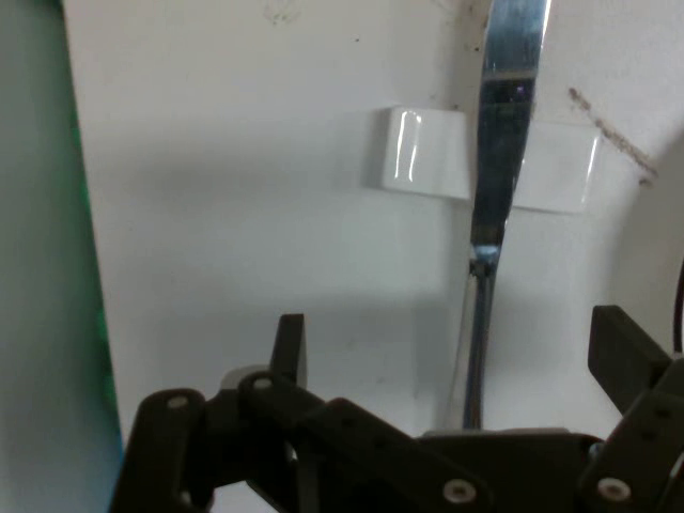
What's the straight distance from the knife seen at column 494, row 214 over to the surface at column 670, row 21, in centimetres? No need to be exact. 9 cm
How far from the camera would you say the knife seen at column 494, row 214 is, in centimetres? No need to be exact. 23 cm
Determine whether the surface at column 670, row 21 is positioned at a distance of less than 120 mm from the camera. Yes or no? No
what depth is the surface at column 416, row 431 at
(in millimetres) 263 mm
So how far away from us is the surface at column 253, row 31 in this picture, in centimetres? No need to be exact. 25 cm
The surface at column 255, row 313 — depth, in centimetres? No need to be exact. 26 cm
